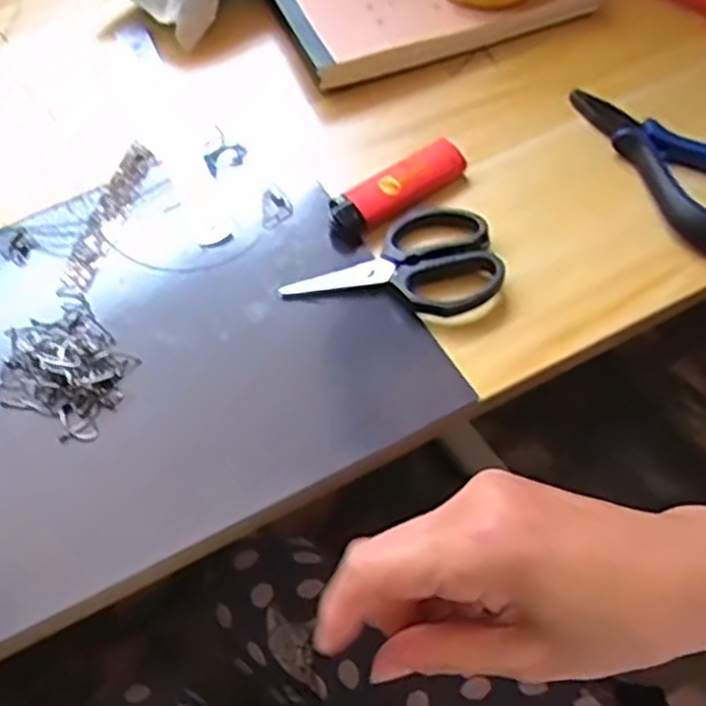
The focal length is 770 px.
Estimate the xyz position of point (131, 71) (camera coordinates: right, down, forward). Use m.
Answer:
(-0.129, -0.161, 0.451)

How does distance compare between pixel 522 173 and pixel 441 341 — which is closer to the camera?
pixel 441 341

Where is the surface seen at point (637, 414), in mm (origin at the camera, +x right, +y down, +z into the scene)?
(445, 101, 1250)

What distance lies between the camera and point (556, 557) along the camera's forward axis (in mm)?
256

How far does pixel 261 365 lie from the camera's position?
358mm

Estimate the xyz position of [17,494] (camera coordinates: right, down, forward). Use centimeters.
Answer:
(-14.5, 6.1, 31.5)

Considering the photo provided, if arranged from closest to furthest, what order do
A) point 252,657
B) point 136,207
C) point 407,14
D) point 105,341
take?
1. point 105,341
2. point 136,207
3. point 407,14
4. point 252,657

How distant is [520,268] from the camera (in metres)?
0.384

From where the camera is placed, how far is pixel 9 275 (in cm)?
37.1

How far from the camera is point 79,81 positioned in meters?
0.450

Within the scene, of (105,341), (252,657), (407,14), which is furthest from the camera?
(252,657)

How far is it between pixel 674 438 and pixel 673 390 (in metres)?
0.092

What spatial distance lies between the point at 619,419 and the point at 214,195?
981 mm

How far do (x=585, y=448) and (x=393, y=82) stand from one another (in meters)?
0.872

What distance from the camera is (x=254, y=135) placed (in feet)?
1.389

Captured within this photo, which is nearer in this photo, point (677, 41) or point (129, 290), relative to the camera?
point (129, 290)

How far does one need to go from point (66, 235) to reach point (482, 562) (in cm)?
26.3

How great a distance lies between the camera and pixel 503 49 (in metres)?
0.452

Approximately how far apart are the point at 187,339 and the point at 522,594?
0.620ft

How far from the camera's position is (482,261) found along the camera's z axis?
14.56 inches

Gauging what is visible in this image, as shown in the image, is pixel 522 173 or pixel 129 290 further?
pixel 522 173

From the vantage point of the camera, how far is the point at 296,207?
0.394 meters

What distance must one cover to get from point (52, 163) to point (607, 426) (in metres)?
0.995
